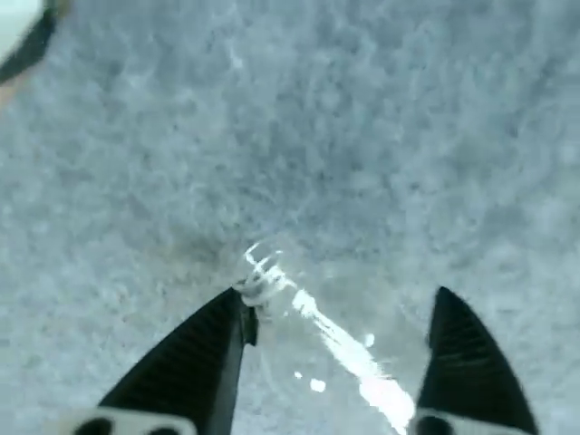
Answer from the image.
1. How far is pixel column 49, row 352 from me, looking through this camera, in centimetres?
14
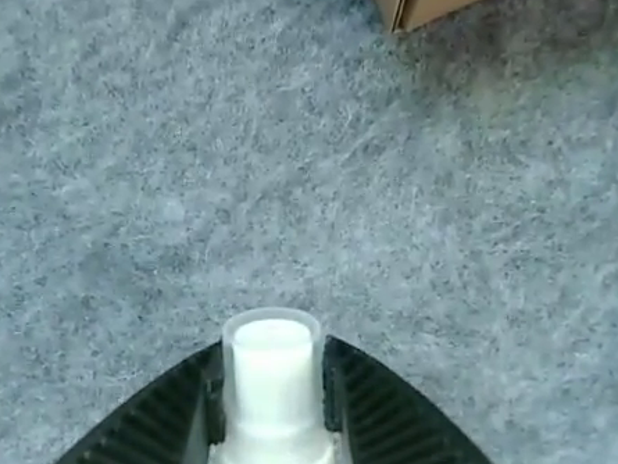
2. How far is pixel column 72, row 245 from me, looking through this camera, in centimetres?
17
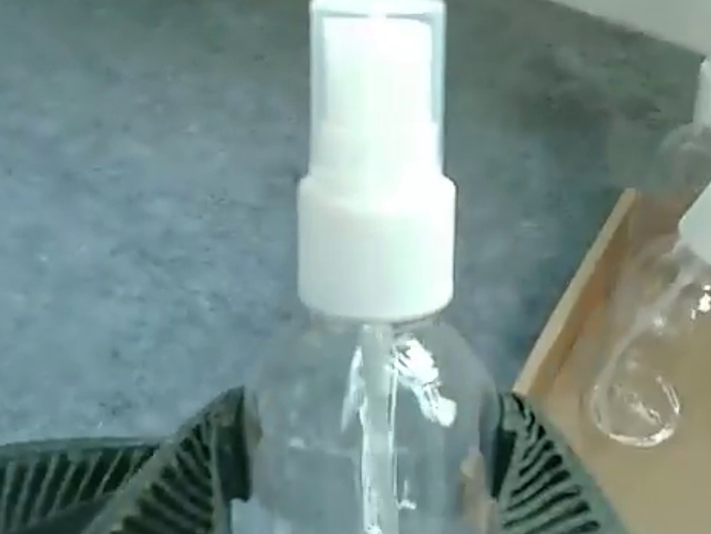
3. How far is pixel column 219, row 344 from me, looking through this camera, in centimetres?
32
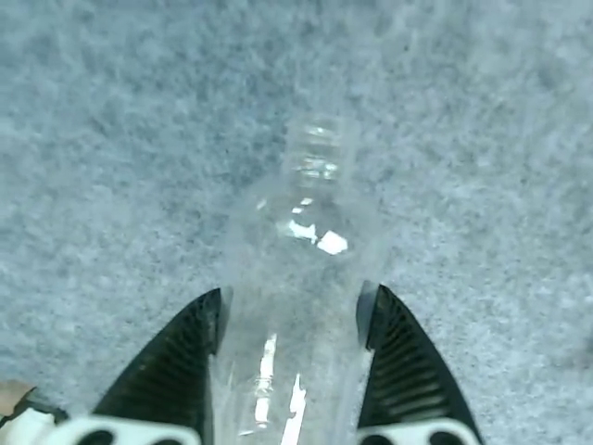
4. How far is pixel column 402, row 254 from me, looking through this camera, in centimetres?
13
